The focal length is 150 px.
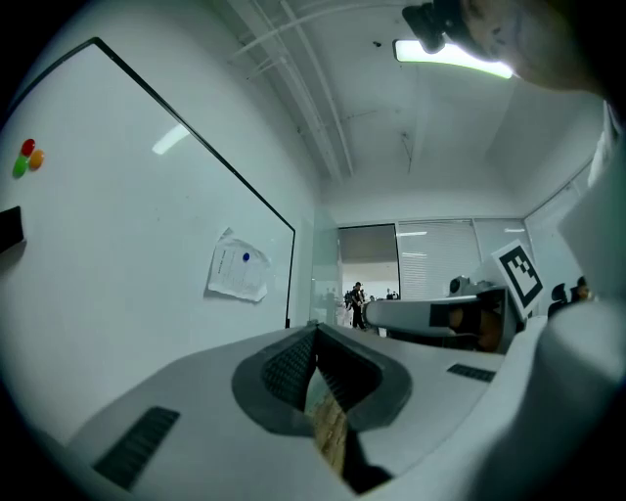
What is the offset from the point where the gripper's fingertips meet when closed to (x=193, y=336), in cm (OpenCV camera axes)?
(-33.1, 17.7, 18.8)

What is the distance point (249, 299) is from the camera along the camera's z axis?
1.770 ft

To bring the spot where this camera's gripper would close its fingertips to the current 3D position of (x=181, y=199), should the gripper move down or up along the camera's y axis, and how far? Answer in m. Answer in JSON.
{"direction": "up", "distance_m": 0.183}

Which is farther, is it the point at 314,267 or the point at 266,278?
the point at 314,267

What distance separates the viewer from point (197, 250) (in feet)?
1.11

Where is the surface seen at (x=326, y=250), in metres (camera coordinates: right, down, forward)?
(0.156, -0.005, 1.820)

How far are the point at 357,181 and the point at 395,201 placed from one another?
2.506ft

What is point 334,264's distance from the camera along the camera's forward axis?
2053 millimetres

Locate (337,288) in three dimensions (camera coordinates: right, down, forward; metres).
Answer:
(0.361, 0.561, 2.135)

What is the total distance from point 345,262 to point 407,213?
149.3cm

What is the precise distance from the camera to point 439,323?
0.288ft

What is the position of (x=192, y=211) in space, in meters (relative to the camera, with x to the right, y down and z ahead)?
(-0.323, -0.103, 0.322)

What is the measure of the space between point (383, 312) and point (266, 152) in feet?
4.97

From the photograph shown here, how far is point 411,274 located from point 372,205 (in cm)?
120.5

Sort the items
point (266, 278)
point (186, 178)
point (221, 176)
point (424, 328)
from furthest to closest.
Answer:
point (266, 278) > point (221, 176) > point (186, 178) > point (424, 328)

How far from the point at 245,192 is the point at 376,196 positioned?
7.444 feet

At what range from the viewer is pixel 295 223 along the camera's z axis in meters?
1.67

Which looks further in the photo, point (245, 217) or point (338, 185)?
point (338, 185)

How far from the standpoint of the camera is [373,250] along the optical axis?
281.8 cm

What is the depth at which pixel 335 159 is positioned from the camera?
2.17 m

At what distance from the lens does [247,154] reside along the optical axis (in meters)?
0.96

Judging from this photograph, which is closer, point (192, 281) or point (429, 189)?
point (192, 281)

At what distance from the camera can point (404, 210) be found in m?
2.03

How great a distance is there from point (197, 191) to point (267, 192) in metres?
0.93

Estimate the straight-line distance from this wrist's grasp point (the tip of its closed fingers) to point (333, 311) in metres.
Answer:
1.96

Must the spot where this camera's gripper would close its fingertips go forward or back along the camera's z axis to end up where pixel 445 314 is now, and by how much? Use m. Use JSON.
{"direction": "back", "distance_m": 0.021}

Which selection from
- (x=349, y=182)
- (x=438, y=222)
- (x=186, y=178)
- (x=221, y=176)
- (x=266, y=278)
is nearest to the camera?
(x=186, y=178)
